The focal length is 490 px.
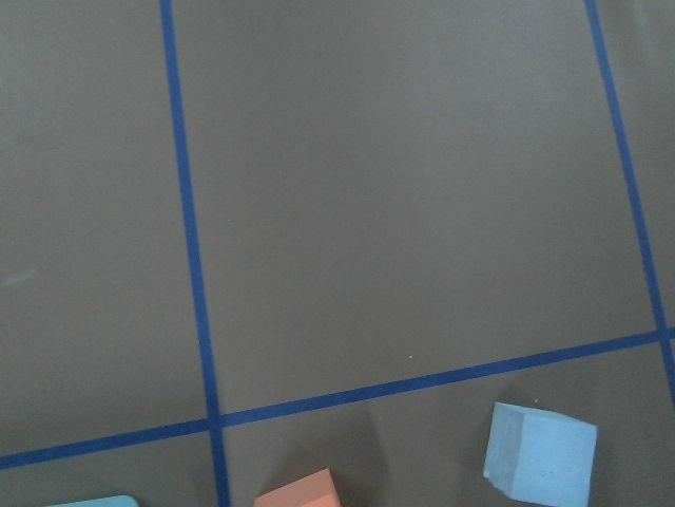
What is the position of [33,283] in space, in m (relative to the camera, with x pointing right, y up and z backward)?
(-0.250, -0.023, -0.402)

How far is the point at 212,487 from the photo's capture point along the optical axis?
0.40 meters

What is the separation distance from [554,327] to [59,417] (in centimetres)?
42.2

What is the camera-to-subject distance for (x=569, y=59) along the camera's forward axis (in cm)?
46.3

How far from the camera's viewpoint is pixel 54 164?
1.357 feet

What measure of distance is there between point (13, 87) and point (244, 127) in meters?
0.20

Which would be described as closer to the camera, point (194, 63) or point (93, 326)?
point (93, 326)

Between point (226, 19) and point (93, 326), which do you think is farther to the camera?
point (226, 19)

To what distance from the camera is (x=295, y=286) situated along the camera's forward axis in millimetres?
418

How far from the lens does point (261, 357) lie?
0.41 metres

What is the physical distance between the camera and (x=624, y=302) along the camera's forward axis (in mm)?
441

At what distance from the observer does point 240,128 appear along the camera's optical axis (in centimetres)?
43.0

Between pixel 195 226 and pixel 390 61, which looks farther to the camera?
pixel 390 61

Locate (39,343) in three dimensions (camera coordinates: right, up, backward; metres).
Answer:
(-0.242, -0.072, -0.397)

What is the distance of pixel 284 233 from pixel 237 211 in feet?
0.14

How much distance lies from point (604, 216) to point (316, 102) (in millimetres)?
282

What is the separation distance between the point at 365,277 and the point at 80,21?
33.7 centimetres

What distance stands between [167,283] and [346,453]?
20.6cm

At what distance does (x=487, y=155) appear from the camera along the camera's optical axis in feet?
1.46

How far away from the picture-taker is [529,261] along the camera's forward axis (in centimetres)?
43.8

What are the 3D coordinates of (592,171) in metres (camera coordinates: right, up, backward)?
(0.236, 0.078, -0.453)
